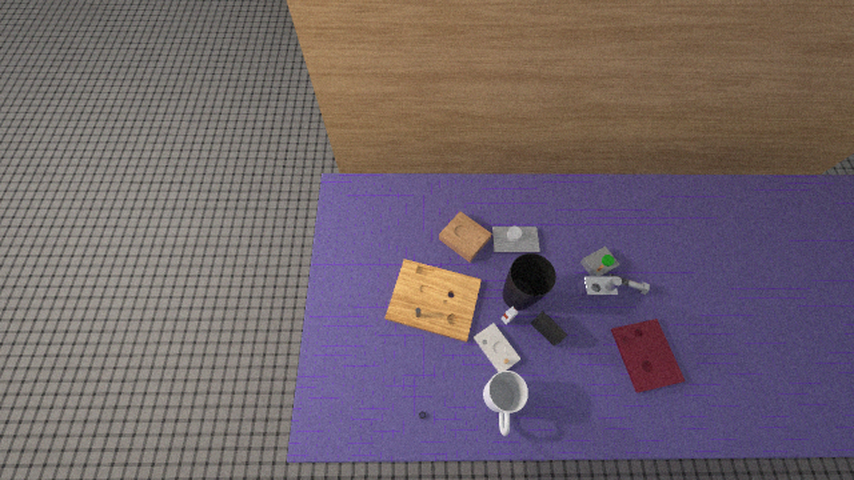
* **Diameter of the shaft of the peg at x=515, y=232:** 3.3 cm
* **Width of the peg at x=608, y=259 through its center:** 2.6 cm
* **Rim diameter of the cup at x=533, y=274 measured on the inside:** 8.8 cm
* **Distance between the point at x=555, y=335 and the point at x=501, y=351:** 11.9 cm
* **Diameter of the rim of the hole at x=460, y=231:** 3.1 cm
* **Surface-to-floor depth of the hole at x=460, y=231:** 0.4 cm
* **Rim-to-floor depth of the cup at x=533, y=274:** 13.2 cm
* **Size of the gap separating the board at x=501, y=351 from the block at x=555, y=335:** 7.0 cm
